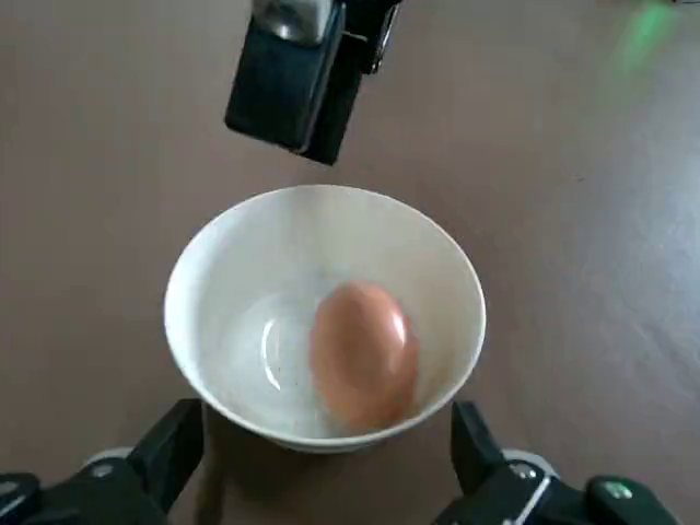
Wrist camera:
Q: Which of the egg and the white bowl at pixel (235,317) is closer to the fingertips of the robot arm?
A: the egg
